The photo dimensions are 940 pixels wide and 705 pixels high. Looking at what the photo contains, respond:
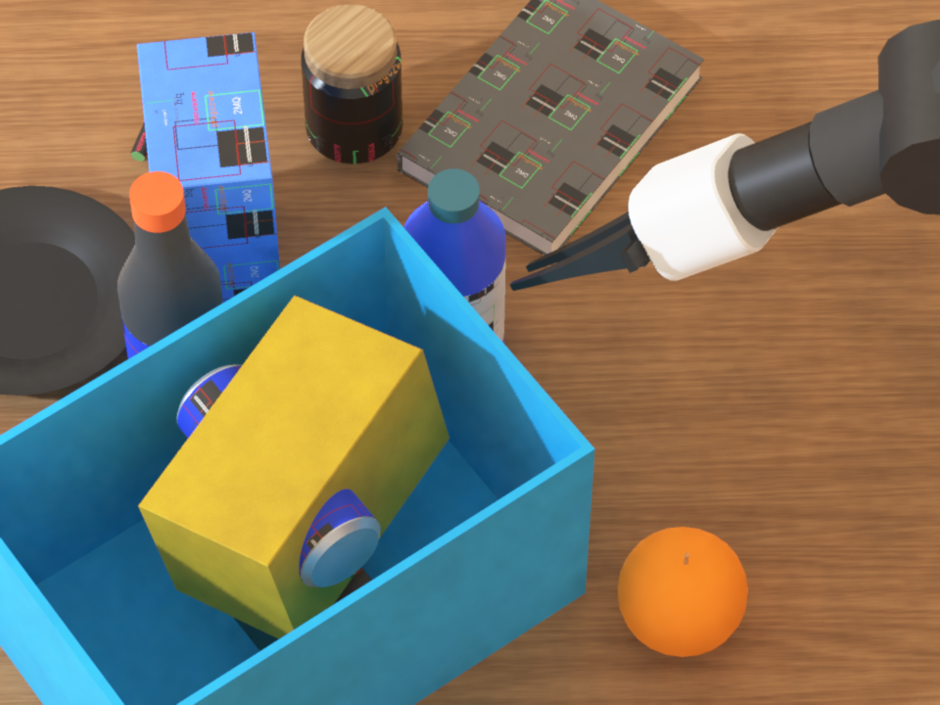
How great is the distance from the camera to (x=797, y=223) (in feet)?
6.981

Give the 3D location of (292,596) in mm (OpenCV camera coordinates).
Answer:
(-98, 134, 1838)

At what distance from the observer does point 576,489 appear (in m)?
1.867

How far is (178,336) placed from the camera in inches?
74.07

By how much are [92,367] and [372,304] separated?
0.187 m

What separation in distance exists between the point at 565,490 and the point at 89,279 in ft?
1.306

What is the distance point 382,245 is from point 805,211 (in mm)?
257

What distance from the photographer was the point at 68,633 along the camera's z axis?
1.782 m

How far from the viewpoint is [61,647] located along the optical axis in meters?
1.800

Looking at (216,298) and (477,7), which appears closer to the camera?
(216,298)

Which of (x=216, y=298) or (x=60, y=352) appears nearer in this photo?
(x=216, y=298)

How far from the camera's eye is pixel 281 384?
1.868 meters

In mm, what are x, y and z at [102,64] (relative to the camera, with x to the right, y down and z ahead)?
(-241, -189, 2194)

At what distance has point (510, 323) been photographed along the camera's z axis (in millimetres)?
2088

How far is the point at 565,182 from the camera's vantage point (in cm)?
211.9

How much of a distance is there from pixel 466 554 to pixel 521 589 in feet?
0.307

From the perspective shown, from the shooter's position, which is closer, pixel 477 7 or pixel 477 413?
pixel 477 413
